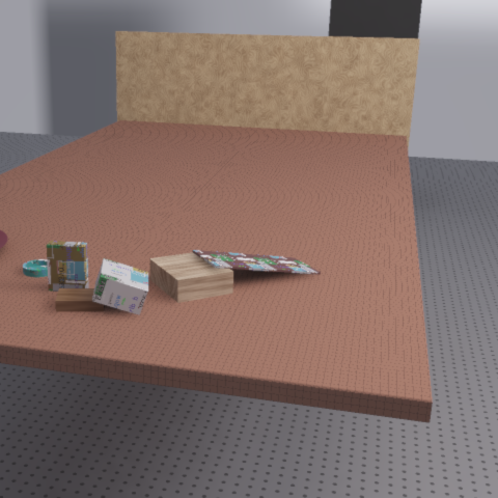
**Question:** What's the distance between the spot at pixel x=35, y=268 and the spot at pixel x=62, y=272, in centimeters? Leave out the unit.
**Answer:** 12.0

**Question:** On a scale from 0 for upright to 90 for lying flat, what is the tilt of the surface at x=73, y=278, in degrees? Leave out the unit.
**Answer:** 0

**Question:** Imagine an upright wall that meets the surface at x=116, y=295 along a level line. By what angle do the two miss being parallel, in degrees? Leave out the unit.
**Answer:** 0

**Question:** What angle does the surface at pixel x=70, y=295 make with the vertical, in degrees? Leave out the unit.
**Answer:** 90

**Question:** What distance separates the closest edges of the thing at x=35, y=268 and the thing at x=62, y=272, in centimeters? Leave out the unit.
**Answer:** 4.8

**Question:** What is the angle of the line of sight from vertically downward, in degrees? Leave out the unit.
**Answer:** 72

